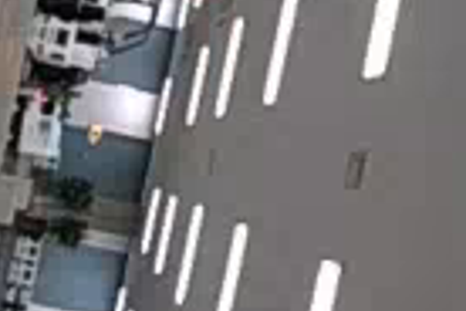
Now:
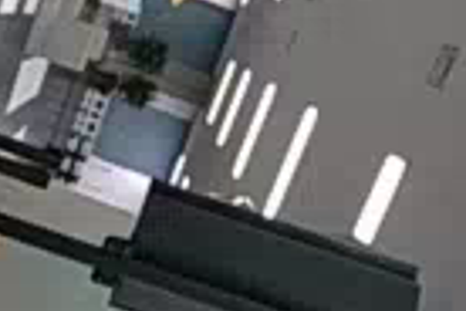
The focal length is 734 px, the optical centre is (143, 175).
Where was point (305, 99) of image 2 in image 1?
[233, 217]
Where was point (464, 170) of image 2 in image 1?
[395, 266]
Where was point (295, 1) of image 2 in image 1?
[206, 124]
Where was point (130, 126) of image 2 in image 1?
[66, 267]
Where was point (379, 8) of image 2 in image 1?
[286, 122]
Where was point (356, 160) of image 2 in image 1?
[293, 272]
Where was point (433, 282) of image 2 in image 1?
out of view
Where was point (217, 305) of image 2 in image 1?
out of view
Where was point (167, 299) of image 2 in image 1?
out of view
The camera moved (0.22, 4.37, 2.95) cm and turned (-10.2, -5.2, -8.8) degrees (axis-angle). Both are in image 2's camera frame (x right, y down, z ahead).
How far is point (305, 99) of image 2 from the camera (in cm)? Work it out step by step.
Match in image 1: (233, 217)
Lens distortion: small
Without the rotation = (233, 217) rotated by (10.2, 5.2, 8.8) degrees = (304, 105)
Shift in y = 105 - 99 = 6 px, too small to triangulate
Estimated depth ≈ 684.6 cm
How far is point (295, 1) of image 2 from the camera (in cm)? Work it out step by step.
Match in image 1: (206, 124)
Lens distortion: small
Without the rotation = (206, 124) rotated by (10.2, 5.2, 8.8) degrees = (294, 5)
Shift in y = 5 - 1 = 4 px, too small to triangulate
Estimated depth ≈ 861.7 cm
